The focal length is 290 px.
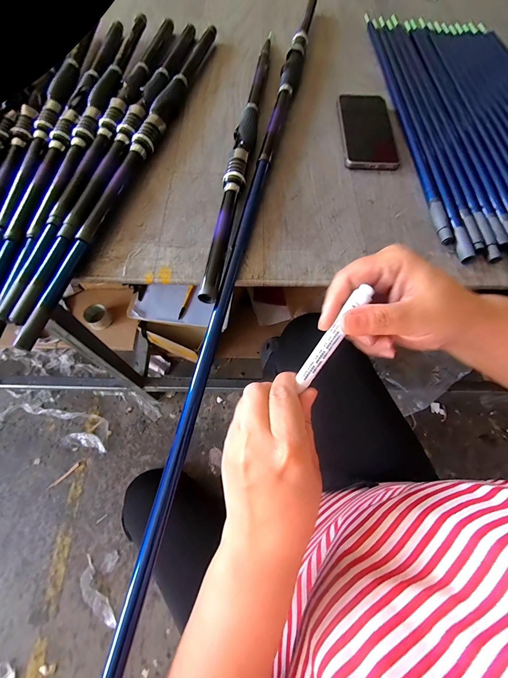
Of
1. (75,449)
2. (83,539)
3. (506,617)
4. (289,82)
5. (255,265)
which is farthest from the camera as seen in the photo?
(75,449)

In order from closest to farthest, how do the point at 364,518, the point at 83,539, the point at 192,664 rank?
the point at 192,664 < the point at 364,518 < the point at 83,539

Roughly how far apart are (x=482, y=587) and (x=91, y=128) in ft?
2.037

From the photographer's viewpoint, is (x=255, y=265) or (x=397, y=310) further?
(x=255, y=265)

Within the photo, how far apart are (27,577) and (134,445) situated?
442 millimetres

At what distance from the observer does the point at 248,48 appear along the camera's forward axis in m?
0.541

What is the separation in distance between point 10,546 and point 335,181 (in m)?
1.284

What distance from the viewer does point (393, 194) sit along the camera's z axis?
0.392 m

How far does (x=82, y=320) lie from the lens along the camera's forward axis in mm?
996

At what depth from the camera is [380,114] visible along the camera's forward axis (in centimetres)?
44.6

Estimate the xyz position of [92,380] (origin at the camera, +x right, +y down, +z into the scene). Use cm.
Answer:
(-51.3, 13.2, 92.2)

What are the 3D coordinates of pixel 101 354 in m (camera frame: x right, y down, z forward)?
(-0.355, 0.035, 0.673)

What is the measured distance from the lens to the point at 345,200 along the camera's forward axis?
0.385 m

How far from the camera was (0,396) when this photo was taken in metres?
1.060

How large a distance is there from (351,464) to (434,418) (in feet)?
2.694

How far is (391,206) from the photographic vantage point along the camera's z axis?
0.381 meters

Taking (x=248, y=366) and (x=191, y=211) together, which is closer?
(x=191, y=211)

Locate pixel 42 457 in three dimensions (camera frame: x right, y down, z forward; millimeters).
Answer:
(-717, 401, 986)

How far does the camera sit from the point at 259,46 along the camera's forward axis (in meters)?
0.540

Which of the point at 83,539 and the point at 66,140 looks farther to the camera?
the point at 83,539

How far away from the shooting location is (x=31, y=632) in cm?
79.8

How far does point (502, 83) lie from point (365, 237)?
1.496 feet

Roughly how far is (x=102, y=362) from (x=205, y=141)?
510 mm
